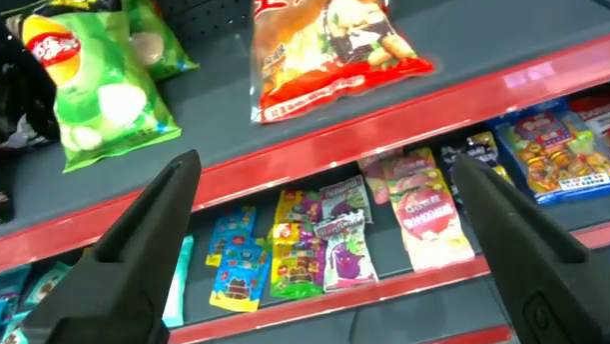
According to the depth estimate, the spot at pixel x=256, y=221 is 76cm from the camera.
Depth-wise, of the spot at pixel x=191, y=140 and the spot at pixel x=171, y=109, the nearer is the spot at pixel x=191, y=140.
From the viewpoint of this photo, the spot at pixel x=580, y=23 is 29cm away.
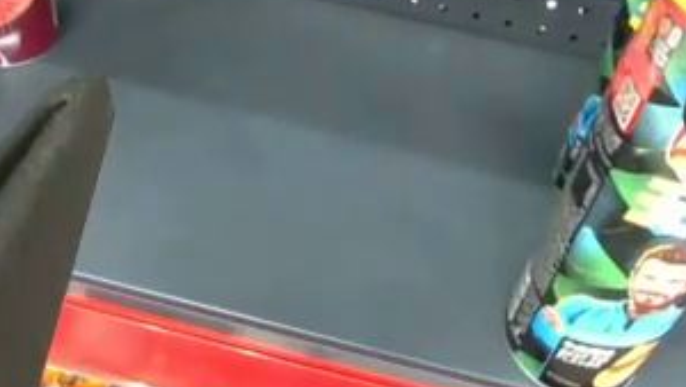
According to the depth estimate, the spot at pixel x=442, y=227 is 42cm from the camera.
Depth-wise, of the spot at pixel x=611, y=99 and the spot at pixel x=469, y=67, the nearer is the spot at pixel x=611, y=99.
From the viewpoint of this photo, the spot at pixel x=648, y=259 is 29cm away.
